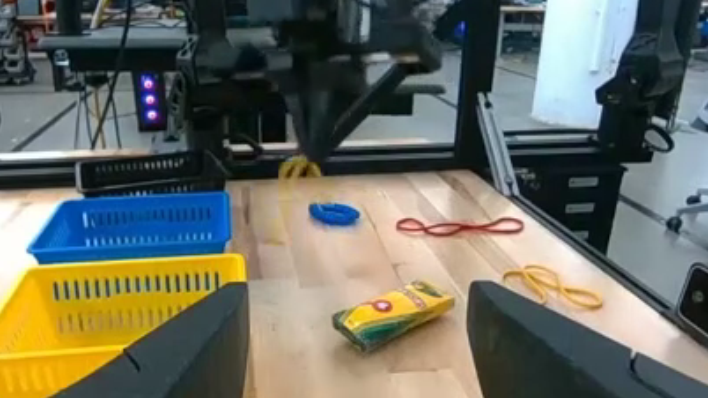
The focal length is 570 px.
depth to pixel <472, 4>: 73.6 centimetres.
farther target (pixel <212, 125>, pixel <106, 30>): Pixel <106, 30>.
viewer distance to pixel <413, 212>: 65.5 centimetres.
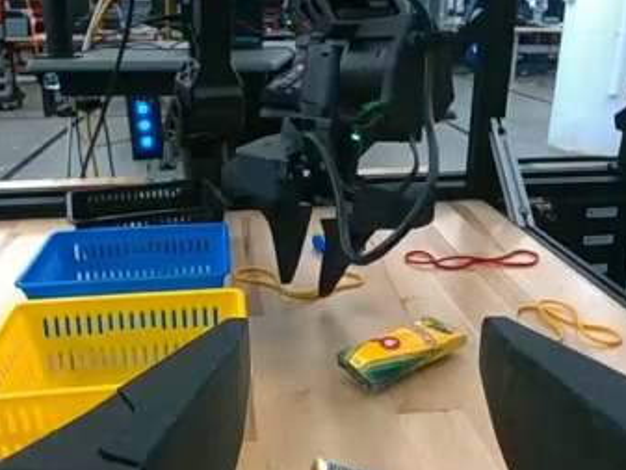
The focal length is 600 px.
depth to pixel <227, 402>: 8.6 centimetres.
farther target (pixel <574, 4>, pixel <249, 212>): Pixel <574, 4>.
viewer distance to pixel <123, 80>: 114.0 centimetres.
